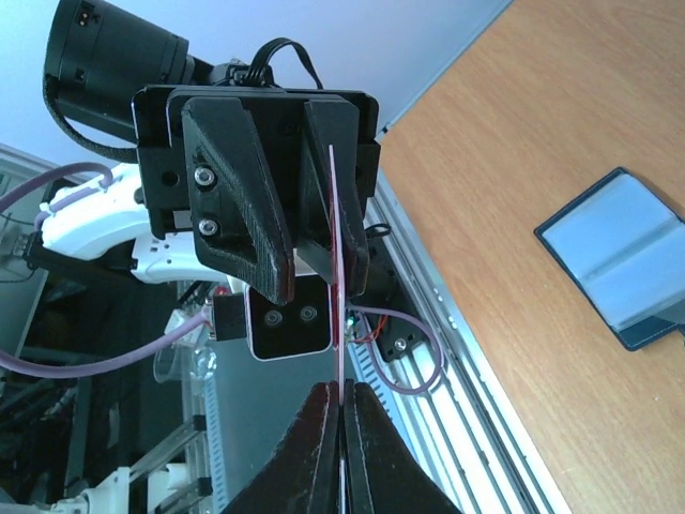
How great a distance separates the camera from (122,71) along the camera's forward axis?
0.20 m

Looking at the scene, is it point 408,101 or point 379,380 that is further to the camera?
point 408,101

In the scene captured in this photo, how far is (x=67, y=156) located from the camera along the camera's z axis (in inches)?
25.79

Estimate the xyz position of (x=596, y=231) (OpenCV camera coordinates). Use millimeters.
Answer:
(256, -22, 415)

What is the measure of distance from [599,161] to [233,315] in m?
0.42

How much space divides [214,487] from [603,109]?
799mm

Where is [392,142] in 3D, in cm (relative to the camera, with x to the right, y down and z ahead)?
(8.4, -17.8, 67.4)

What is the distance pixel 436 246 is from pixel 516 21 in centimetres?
32.9

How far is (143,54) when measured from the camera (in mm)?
206

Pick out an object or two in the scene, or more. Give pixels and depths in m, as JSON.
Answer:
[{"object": "card holder", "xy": [615, 262], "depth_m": 0.392}]

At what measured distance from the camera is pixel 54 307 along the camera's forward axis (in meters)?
3.60

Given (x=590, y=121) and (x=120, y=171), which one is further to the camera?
(x=590, y=121)

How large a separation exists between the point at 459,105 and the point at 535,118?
0.12m

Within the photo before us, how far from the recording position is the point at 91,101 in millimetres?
208

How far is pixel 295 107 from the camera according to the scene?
0.16 m

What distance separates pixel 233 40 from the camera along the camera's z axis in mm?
591

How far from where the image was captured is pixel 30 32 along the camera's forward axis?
518 millimetres
